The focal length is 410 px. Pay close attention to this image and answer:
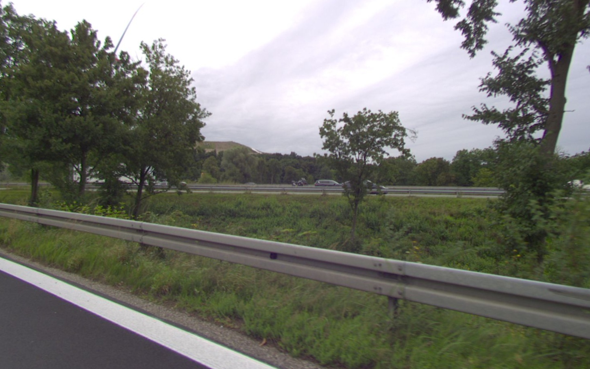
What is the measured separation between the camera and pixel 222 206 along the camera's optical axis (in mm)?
38413

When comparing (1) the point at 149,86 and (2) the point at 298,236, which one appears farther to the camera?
(2) the point at 298,236

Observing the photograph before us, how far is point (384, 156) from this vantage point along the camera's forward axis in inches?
1149

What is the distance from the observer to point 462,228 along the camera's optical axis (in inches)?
1236

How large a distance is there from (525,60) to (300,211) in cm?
2850

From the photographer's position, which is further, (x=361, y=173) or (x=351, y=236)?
(x=351, y=236)

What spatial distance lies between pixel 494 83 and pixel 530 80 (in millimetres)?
720

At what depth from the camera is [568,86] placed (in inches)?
342

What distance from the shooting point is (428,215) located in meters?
33.4

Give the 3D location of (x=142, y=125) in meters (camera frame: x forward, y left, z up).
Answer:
(21.37, 8.20, 3.11)

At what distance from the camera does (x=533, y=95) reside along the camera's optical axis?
9051mm

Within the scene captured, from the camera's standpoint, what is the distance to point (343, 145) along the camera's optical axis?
27703 mm

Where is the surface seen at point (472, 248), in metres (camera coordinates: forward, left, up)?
(29.08, -12.27, -4.30)

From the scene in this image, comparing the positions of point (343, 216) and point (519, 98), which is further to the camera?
point (343, 216)

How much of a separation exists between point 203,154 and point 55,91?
33.8 feet

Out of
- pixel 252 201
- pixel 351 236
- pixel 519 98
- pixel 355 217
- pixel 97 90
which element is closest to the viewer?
pixel 519 98

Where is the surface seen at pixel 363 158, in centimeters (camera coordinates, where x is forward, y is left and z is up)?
(2969, -497, 182)

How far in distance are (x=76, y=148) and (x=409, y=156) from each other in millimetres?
21772

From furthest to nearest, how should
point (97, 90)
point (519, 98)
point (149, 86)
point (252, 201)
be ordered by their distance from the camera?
point (252, 201)
point (149, 86)
point (97, 90)
point (519, 98)

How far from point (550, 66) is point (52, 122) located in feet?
51.5

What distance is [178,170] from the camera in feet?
85.7

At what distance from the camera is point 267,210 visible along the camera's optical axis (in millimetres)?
37003

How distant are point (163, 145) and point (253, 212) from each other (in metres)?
17.3
